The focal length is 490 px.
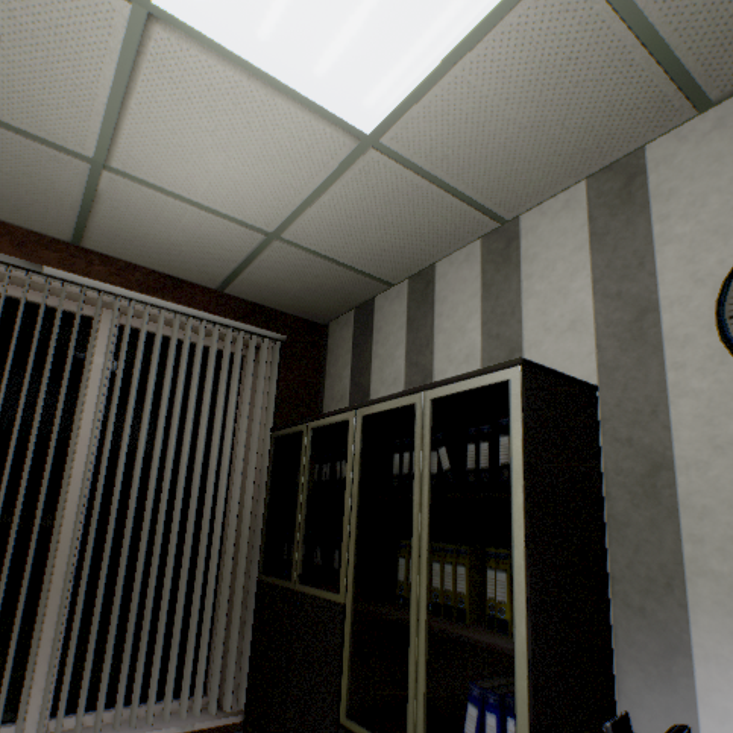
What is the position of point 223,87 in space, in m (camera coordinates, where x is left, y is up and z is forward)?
(0.60, 1.14, 2.12)

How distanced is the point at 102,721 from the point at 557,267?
3603mm

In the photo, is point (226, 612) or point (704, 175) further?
point (226, 612)

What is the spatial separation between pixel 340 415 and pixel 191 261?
1.61 meters

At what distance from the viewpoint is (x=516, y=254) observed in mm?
2809

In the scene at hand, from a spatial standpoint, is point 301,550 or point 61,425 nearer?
point 301,550

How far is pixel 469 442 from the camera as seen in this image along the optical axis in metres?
2.25

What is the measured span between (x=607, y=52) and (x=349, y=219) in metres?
1.44

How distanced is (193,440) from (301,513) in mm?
1227

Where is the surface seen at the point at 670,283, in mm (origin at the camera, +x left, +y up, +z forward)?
(-1253, 334, 2089)

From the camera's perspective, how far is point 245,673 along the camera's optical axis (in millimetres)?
3180

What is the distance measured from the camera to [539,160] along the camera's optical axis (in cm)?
243

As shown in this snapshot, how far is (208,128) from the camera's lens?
2.33m

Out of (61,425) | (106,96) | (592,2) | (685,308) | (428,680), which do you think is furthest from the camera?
(61,425)

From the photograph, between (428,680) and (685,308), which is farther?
(428,680)

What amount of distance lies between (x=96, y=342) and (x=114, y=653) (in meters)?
2.11

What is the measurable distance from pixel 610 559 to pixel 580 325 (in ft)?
3.49

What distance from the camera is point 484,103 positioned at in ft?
7.05

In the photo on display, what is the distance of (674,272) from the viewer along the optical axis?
6.84 ft

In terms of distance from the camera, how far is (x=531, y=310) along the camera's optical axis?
263 cm

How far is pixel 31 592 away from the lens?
9.34 feet

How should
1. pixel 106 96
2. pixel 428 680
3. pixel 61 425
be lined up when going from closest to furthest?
pixel 106 96
pixel 428 680
pixel 61 425

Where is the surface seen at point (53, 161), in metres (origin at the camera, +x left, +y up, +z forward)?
(1.62, 1.04, 2.57)
